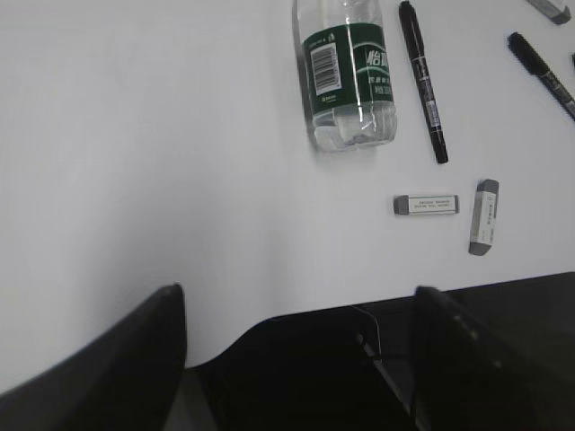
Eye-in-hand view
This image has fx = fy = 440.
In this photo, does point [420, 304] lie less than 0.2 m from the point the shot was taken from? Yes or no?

yes

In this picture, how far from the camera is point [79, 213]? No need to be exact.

It's about 0.28 m away.

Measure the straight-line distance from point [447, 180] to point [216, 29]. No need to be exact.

My estimate is 0.23 m.

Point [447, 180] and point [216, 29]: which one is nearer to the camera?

Going with point [216, 29].

